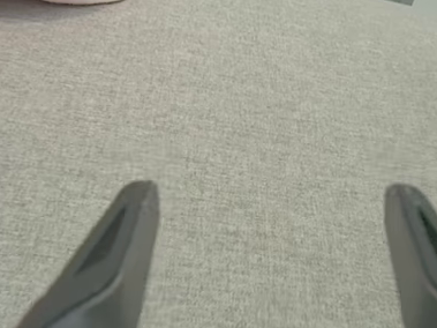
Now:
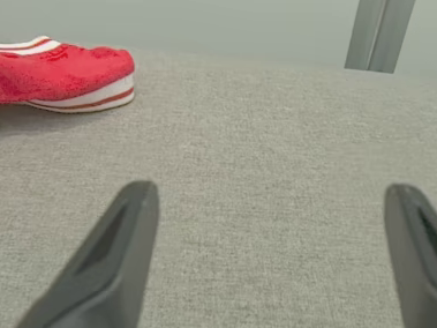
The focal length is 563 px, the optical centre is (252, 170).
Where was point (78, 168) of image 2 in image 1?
[59, 63]
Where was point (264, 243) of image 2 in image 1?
[261, 165]
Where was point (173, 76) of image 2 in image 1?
out of view
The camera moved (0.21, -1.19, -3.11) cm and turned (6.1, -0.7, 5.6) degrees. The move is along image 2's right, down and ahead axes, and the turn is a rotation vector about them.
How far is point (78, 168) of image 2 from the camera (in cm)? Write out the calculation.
In image 1: (59, 63)
Lens distortion: small
Corrected for the turn = (59, 63) rotated by (-6.1, 0.7, -5.6) degrees = (63, 143)
Parallax in y = 143 - 168 = -25 px
Pixels from centre = 143 - 170 = -27 px
Depth = (focal length * move down - pixels from centre * move ahead) / parallax = (563 * (-1.19) - (-27) * (-3.11)) / (-25) = (-669.97 - 83.97) / (-25) = -753.94 / (-25) = 30.2 cm
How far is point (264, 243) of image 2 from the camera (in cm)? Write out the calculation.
In image 1: (261, 165)
Lens distortion: small
Corrected for the turn = (261, 165) rotated by (-6.1, 0.7, -5.6) degrees = (270, 224)
Parallax in y = 224 - 243 = -19 px
Pixels from centre = 224 - 170 = 54 px
Depth = (focal length * move down - pixels from centre * move ahead) / parallax = (563 * (-1.19) - 54 * (-3.11)) / (-19) = (-669.97 - (-167.94)) / (-19) = -502.03 / (-19) = 26.4 cm
